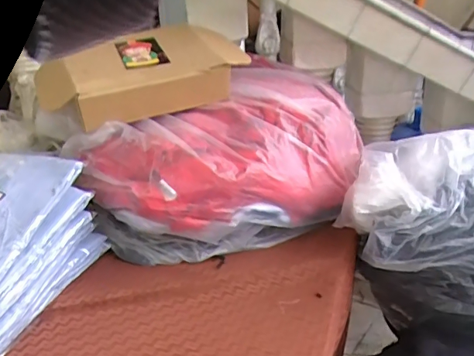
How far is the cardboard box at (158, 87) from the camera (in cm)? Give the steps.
Opposite edges: (38, 103), (249, 55)
Physical size: about 40.1 cm
Size in pixels = sqrt((249 - 38)^2 + (103 - 55)^2) = 216 px
Focal length: about 440 px
Distance = focal length * physical size / size in pixels = 440 * 40.1 / 216 = 81.7 cm
